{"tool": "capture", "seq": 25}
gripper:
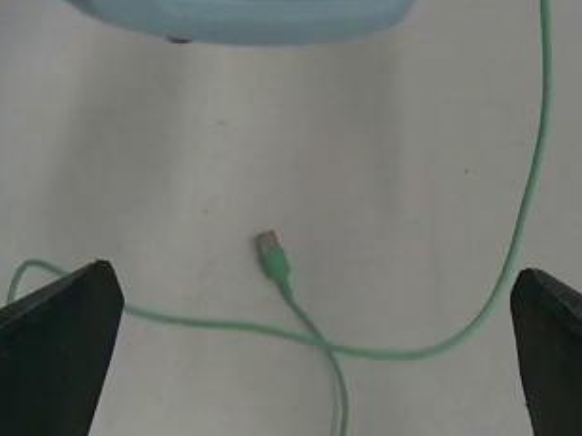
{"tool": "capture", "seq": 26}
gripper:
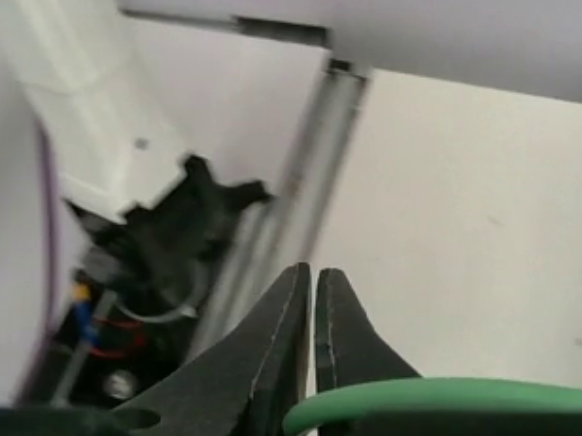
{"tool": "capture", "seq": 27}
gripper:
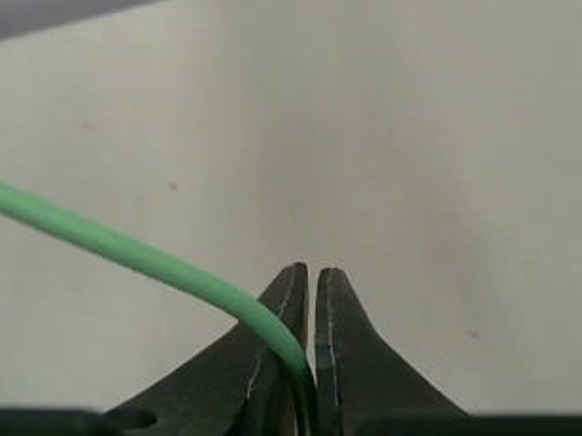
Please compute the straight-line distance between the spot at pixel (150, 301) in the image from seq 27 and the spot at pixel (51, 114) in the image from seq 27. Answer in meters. 0.239
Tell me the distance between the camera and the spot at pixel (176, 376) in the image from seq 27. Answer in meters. 0.091
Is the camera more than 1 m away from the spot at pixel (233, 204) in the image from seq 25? no
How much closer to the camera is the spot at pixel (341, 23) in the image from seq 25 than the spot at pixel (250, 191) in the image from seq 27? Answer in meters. 0.372
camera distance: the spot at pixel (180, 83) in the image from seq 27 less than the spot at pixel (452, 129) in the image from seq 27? no
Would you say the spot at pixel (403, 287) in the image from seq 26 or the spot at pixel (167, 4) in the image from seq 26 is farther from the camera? spot at pixel (167, 4) in the image from seq 26
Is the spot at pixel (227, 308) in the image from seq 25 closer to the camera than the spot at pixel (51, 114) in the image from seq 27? yes
